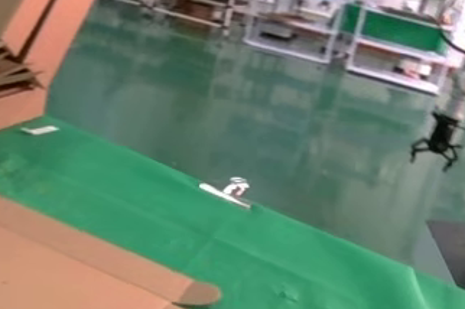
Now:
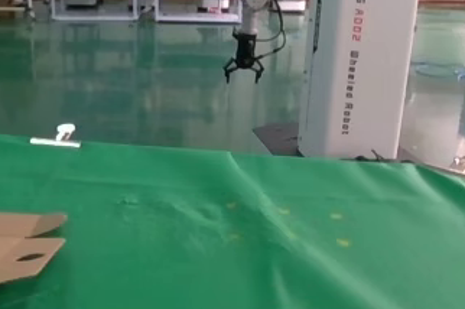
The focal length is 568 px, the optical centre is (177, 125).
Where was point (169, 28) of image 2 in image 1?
[358, 80]
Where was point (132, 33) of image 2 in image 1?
[317, 76]
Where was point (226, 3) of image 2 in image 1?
[426, 69]
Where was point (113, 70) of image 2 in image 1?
[289, 108]
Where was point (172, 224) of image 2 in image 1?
out of view
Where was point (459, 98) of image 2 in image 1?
out of view
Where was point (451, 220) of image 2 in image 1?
out of view
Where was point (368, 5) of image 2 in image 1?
out of view
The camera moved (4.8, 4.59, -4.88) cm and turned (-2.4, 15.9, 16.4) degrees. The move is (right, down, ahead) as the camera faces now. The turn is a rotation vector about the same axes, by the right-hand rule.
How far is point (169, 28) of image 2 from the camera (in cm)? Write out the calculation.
In image 1: (358, 80)
Lens distortion: small
Without the rotation = (358, 80) rotated by (2.4, -15.9, -16.4) degrees = (175, 33)
Shift in x = 175 - 169 = 6 px, too small to triangulate
Estimated depth ≈ 494.9 cm
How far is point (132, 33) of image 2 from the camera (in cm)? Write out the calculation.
In image 1: (317, 76)
Lens distortion: small
Without the rotation = (317, 76) rotated by (2.4, -15.9, -16.4) degrees = (137, 39)
Shift in y = 39 - 33 = 6 px, too small to triangulate
Estimated depth ≈ 470.6 cm
